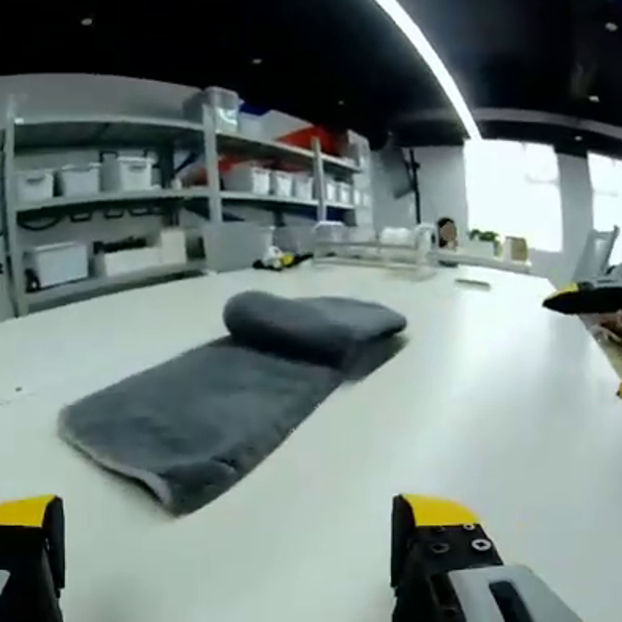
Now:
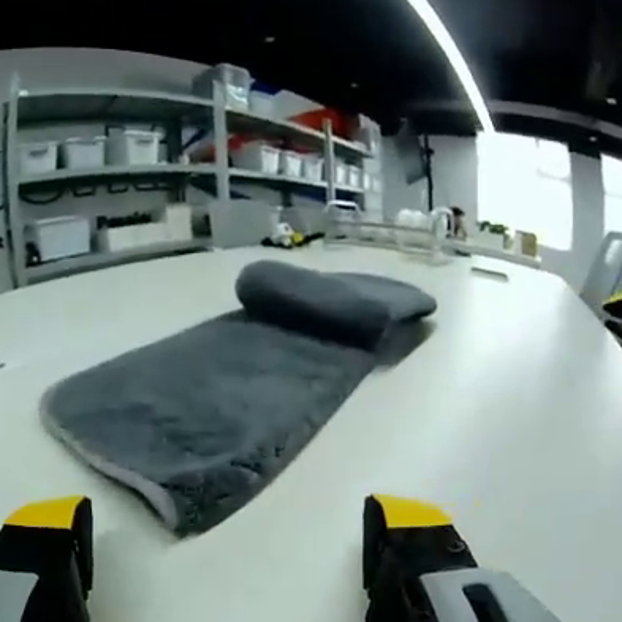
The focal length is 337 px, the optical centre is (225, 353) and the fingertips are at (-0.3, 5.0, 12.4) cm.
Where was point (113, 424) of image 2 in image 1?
[119, 433]
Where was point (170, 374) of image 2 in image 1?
[165, 393]
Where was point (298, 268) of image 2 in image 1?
[277, 297]
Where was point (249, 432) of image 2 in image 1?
[228, 436]
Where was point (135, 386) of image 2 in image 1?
[137, 404]
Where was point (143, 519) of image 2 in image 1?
[144, 502]
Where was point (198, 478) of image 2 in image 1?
[187, 470]
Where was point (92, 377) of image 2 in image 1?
[103, 398]
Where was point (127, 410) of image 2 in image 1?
[130, 422]
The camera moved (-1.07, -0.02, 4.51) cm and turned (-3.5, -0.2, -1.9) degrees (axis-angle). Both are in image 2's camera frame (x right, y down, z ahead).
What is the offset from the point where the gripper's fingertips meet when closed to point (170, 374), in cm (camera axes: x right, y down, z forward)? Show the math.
In image 1: (165, 393)
Lens distortion: small
Without the rotation = (165, 393) rotated by (3.5, 0.2, 1.9) degrees = (166, 370)
Disparity in x = 166 - 170 = -4 px, too small to triangulate
Estimated depth ≈ 23.2 cm
Right of the camera = (x - centre x) × depth / focal length = (170 - 225) × 23.2 / 337 = -3.8 cm
Down from the camera = (y - centre y) × depth / focal length = (374 - 353) × 23.2 / 337 = 1.4 cm
Offset = (right, down, depth) - fingertips = (-3.8, 1.4, 23.2) - (-0.3, 5.0, 12.4) = (-3.5, -3.6, 10.8) cm
Between the fingers? no
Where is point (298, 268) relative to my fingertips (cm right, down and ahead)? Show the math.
In image 1: (277, 297)
Lens distortion: too large to triangulate
Estimated depth ≈ 32.5 cm
Right of the camera ≈ 7.3 cm
Down from the camera ≈ -8.5 cm
Offset = (right, down, depth) - fingertips = (7.3, -8.5, 32.5) - (-0.3, 5.0, 12.4) = (7.6, -13.5, 20.1) cm
Between the fingers? no
